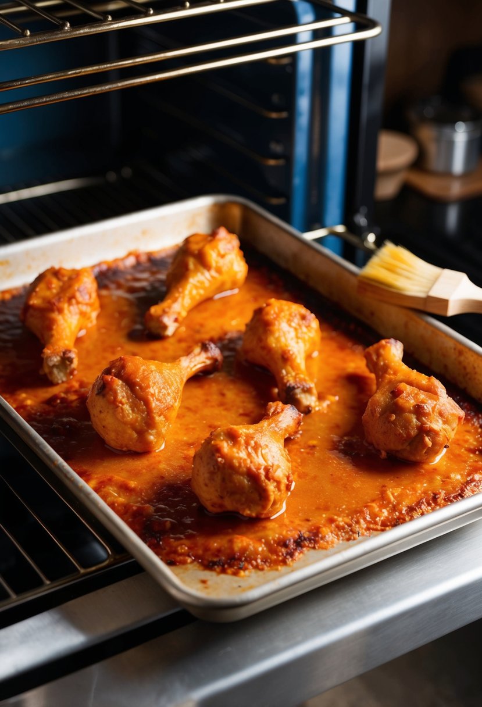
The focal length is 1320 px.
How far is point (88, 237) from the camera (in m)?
1.082
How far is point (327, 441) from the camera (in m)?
0.898
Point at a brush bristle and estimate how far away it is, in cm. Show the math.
Pixel: (400, 271)
Endpoints: (367, 262), (436, 280)
Apparent size = √((436 − 367)² + (280 − 262)²) = 71 px
Physical size ≈ 5.4 cm
Distance = focal length × physical size / apparent size = 1320 × 5.4 / 71 = 100.4 cm
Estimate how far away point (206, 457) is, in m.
0.822
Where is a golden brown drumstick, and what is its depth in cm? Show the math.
Pixel: (143, 396)
Endpoints: (97, 431), (217, 347)
Apparent size = √((217 − 97)² + (431 − 347)²) = 146 px
Physical size ≈ 9.7 cm
Distance = focal length × physical size / apparent size = 1320 × 9.7 / 146 = 87.7 cm
